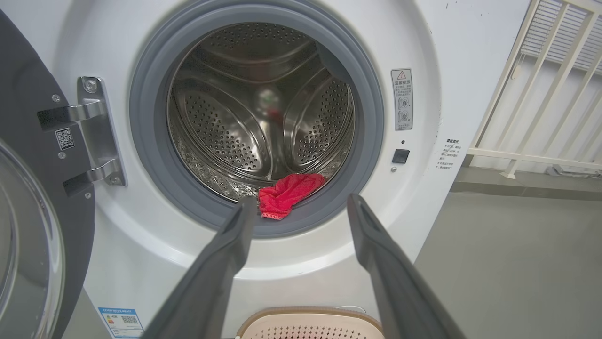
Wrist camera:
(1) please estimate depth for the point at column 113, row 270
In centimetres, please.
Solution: 35.6 centimetres
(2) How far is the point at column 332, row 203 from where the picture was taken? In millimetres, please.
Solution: 370 millimetres
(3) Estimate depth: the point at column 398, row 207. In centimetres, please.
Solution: 36.9 centimetres
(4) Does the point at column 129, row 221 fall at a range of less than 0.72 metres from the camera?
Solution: yes
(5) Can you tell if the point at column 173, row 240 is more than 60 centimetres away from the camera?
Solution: no
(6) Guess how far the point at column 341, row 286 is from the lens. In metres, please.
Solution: 0.439 metres
